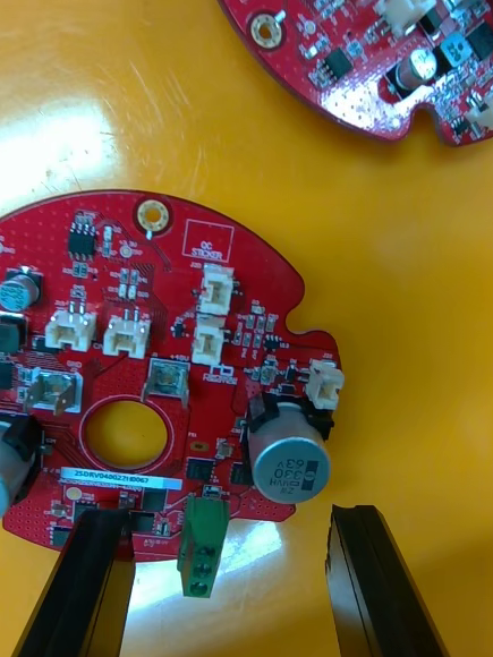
i need the depth for pixel 398,284
=> Approx. 110 mm
At which pixel can you see a round red circuit board, and how far away, in millimetres?
=> 143,332, 92 mm
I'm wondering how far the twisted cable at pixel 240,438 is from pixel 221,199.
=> The camera can't see the twisted cable from here.
At what distance from the camera does pixel 231,308 appear?
=> Approx. 95 mm
